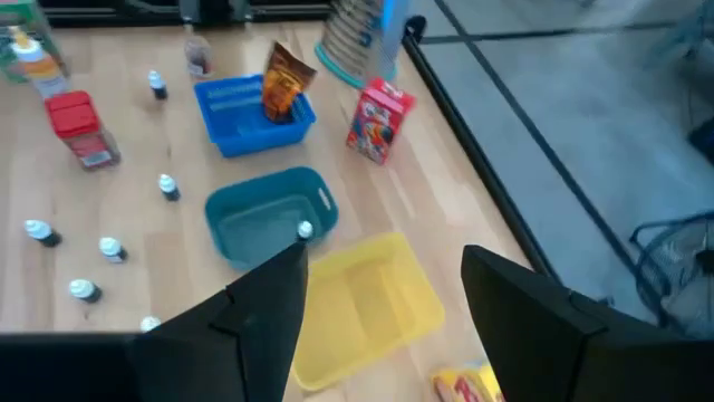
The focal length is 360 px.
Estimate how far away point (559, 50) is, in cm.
249.6
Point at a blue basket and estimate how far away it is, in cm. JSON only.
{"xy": [237, 105], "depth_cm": 58.0}
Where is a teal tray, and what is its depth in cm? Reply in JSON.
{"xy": [257, 208], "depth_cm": 50.9}
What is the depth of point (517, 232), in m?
0.577
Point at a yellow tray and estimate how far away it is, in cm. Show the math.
Location: (373, 305)
Opposite edges: (323, 259), (377, 358)
Size in the image = sqrt((377 - 323)^2 + (358 - 259)^2) = 113 px
Physical size: about 14.1 cm
Distance = focal length * physical size / size in the image = 360 * 14.1 / 113 = 44.9 cm
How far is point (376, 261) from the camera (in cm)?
50.7
